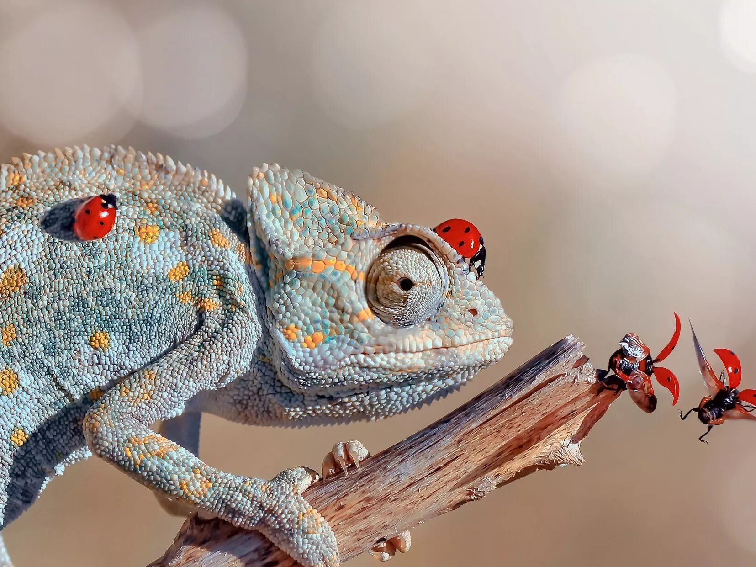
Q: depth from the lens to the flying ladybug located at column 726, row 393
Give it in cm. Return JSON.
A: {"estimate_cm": 11.3}
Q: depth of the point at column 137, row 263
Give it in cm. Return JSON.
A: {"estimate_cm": 10.7}
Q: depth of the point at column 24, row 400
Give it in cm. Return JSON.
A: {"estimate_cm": 10.8}
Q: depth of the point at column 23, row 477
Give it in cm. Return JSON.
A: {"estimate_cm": 11.4}
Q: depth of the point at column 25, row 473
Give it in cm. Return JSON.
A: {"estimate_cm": 11.3}
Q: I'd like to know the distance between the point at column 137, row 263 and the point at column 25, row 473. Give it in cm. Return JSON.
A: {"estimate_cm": 3.3}
